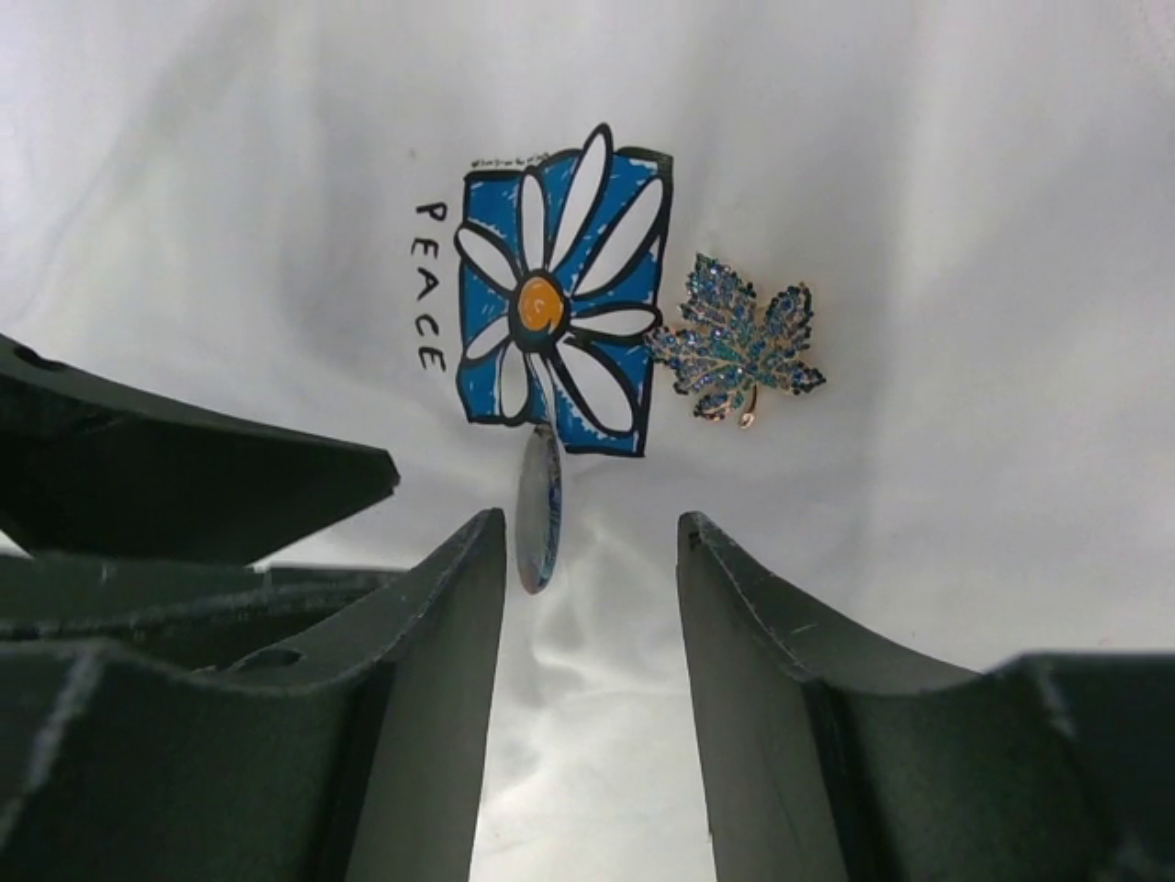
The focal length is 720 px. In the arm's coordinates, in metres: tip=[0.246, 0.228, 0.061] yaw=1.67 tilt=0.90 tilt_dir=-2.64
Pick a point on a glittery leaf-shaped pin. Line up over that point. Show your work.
Glittery leaf-shaped pin: at (737, 350)
Spot straight below the gripper: (657, 501)
Error right in the image: about 0.021 m
Error up in the image: about 0.037 m
Image right, in the arm's axes = (cos(yaw), sin(yaw)) = (cos(1.67), sin(1.67)) = (-0.099, 0.995)
Image up, in the arm's axes = (-sin(yaw), cos(yaw)) = (-0.995, -0.099)
Move = error right * image right + error up * image up = 0.021 * (-0.099, 0.995) + 0.037 * (-0.995, -0.099) = (-0.039, 0.017) m
Goal = tip + move = (0.246, 0.228) + (-0.039, 0.017) = (0.207, 0.245) m
Distance to move = sqrt((-0.039)^2 + 0.017^2) = 0.043 m
Lined up before the move (within 0.02 m)? 0.043 >= 0.02, so no
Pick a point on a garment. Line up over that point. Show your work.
Garment: at (226, 166)
Spot straight below the gripper: (657, 501)
Error right in the image: about -0.150 m
Error up in the image: about 0.103 m
Image right, in the arm's axes = (cos(yaw), sin(yaw)) = (cos(1.67), sin(1.67)) = (-0.099, 0.995)
Image up, in the arm's axes = (-sin(yaw), cos(yaw)) = (-0.995, -0.099)
Move = error right * image right + error up * image up = -0.150 * (-0.099, 0.995) + 0.103 * (-0.995, -0.099) = (-0.088, -0.159) m
Goal = tip + move = (0.246, 0.228) + (-0.088, -0.159) = (0.158, 0.069) m
Distance to move = sqrt((-0.088)^2 + (-0.159)^2) = 0.182 m
Lined up before the move (within 0.02 m)? 0.182 >= 0.02, so no
